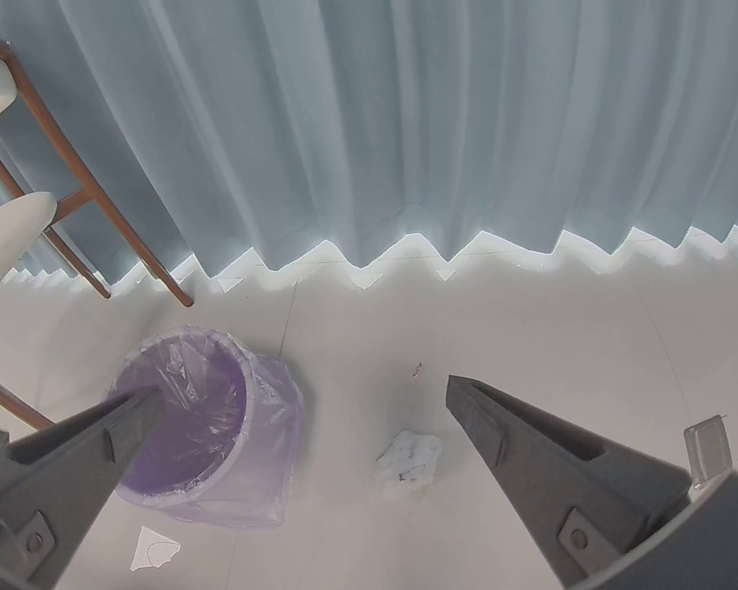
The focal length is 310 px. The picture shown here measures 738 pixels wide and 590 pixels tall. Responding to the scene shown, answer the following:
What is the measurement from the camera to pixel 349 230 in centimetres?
61.7

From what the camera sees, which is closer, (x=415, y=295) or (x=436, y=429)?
(x=436, y=429)

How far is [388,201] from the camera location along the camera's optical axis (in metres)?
0.623

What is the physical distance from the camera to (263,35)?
0.362m

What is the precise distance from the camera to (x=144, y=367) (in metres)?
0.349

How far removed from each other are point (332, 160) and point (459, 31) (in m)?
0.281

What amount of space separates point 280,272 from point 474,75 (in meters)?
0.608

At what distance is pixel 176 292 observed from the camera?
2.204 ft

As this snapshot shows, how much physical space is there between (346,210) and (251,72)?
0.301 m

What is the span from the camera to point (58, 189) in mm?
503

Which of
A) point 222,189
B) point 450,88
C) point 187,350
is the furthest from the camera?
point 222,189

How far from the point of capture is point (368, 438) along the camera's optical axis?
510mm

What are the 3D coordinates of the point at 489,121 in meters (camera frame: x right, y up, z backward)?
(0.220, 0.287, -0.471)

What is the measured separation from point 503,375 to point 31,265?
159.9 cm

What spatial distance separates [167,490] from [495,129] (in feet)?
2.304

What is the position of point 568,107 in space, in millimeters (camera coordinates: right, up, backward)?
(349, 288, -417)

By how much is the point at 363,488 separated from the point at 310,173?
583 millimetres

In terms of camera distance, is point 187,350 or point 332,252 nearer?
point 187,350

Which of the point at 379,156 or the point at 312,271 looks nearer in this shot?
the point at 379,156

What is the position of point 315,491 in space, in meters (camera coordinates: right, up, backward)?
(-0.073, -0.319, -0.457)

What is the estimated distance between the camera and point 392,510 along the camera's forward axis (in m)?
0.437

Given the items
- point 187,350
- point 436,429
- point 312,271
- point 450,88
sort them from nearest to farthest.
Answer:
1. point 187,350
2. point 450,88
3. point 436,429
4. point 312,271

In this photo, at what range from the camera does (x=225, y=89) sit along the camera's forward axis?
380mm
